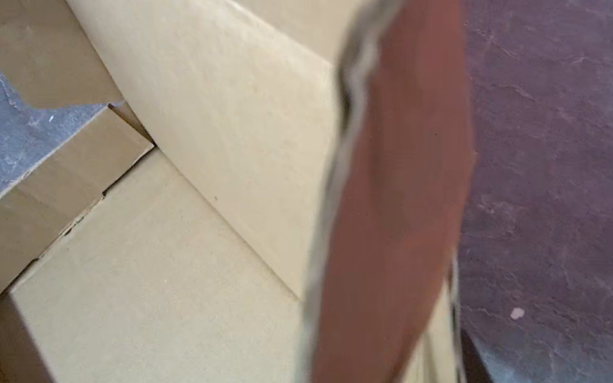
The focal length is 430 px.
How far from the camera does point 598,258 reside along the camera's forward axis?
0.230 metres

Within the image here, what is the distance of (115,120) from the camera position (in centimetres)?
32.9

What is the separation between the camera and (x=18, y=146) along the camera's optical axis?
17.18 inches

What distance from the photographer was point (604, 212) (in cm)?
23.6

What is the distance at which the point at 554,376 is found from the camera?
0.724 ft

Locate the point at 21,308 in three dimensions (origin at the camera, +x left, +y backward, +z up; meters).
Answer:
(0.183, -0.348, -0.068)

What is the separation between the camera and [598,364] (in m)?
0.214

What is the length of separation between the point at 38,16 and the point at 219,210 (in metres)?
0.148

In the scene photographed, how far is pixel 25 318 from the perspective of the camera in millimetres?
344

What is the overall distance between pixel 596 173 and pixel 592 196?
0.052ft

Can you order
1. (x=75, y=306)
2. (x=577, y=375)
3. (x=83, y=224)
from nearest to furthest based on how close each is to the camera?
(x=577, y=375), (x=75, y=306), (x=83, y=224)

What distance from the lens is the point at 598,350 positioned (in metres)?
0.216

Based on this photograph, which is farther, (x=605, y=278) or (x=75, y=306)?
(x=75, y=306)

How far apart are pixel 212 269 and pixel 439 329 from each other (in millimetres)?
240

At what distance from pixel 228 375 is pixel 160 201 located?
0.126 meters

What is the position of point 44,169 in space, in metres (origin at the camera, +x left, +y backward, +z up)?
(0.168, -0.326, 0.018)

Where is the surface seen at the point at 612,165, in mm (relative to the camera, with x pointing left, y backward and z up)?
(-196, -242, 13)

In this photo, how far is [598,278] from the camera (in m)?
0.226

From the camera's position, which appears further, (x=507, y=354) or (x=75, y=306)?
(x=75, y=306)

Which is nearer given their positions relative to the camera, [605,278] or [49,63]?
[605,278]

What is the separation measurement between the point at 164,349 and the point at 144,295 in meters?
0.038

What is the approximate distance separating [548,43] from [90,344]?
36.8 cm

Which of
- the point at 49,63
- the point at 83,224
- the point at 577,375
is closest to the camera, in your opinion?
the point at 577,375
